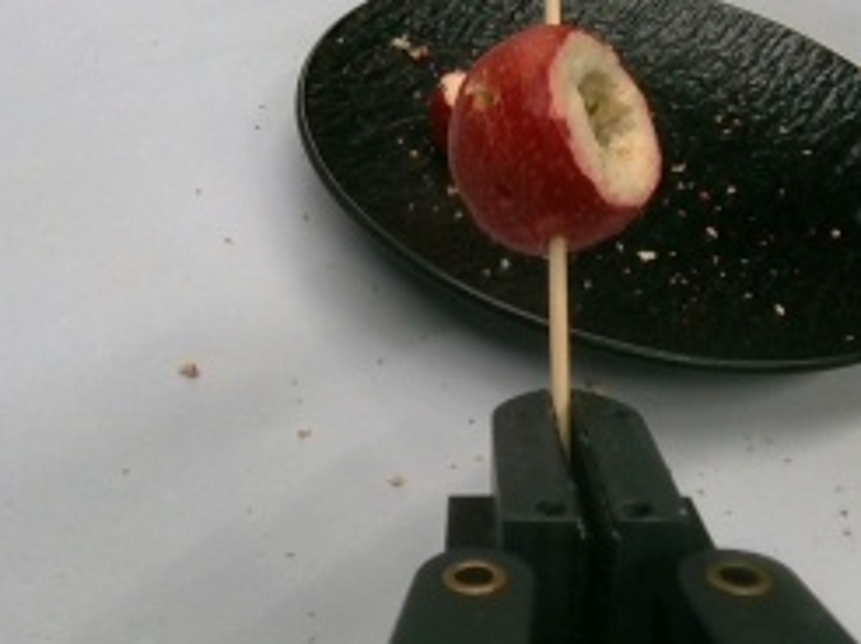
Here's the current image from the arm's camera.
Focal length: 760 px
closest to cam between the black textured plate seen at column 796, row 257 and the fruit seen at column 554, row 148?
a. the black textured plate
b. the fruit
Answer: b
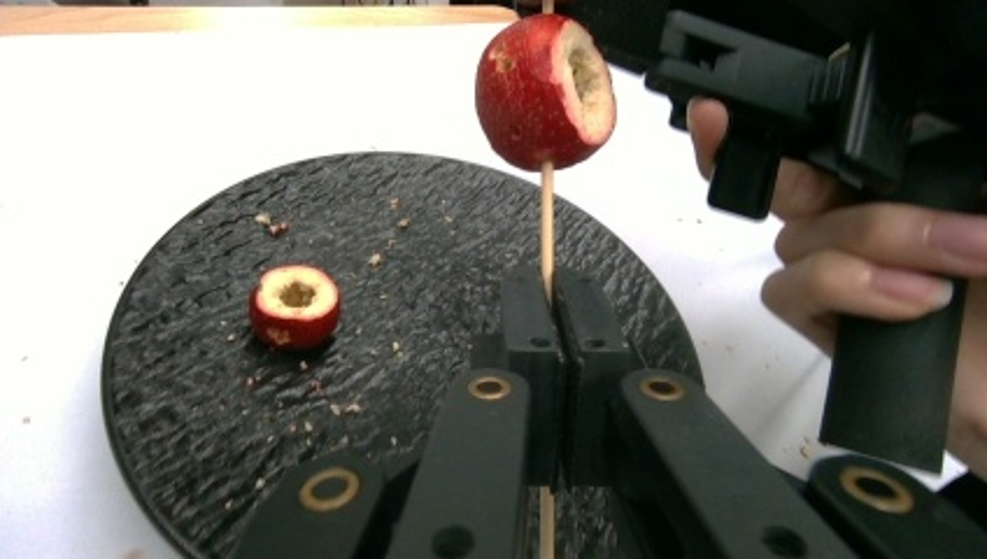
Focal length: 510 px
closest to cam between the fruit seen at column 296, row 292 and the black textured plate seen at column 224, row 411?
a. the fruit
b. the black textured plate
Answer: b
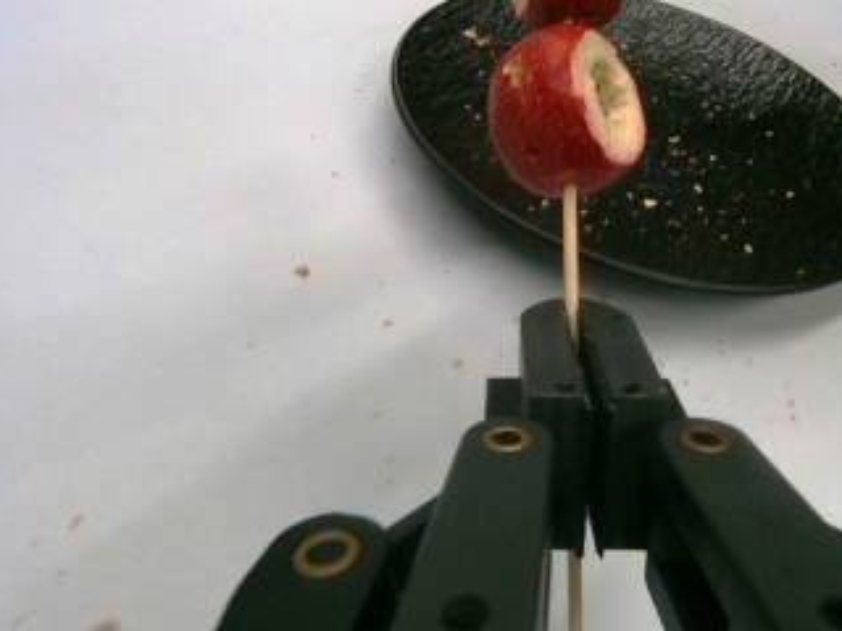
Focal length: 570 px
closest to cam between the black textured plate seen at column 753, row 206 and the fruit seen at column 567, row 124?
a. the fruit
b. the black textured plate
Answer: a
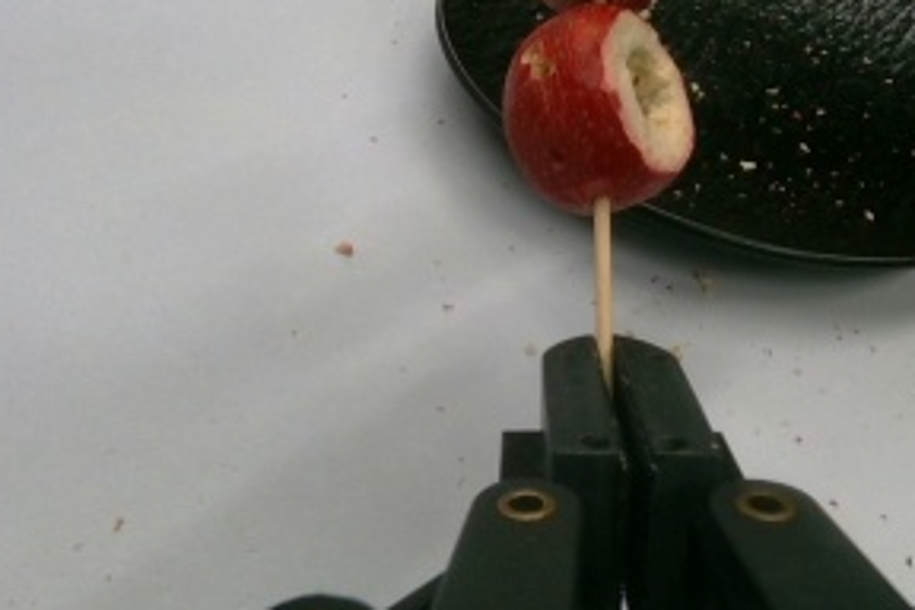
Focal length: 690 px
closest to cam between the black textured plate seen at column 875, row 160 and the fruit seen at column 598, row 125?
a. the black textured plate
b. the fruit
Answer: b
